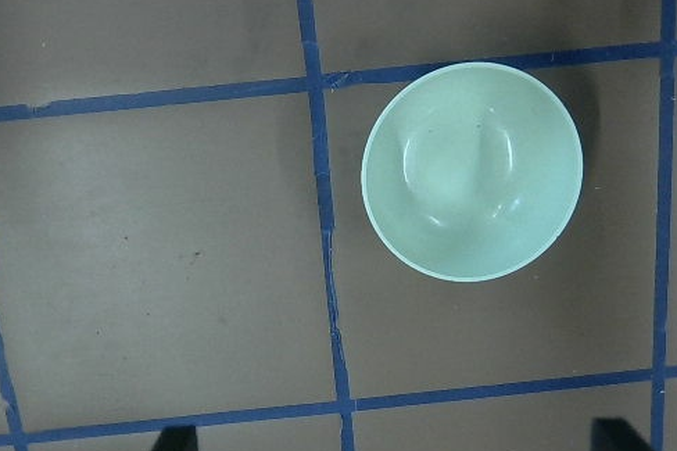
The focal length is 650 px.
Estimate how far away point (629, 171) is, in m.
0.455
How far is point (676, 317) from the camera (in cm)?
48.1
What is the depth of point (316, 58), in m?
0.430
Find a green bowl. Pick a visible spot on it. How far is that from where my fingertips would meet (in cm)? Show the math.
Where the fingertips would meet: pixel (390, 436), depth ≈ 16.0 cm
Green bowl: pixel (473, 161), depth ≈ 44.6 cm
Ahead = object depth - fingertip depth = 44.6 - 16.0 = 28.6 cm
Right of the fingertips ≈ 7.9 cm
Down from the fingertips ≈ -8.7 cm
Straight-line distance = sqrt(ahead^2 + right^2 + down^2) = sqrt(28.6^2 + 7.9^2 + (-8.7)^2) = 30.9 cm
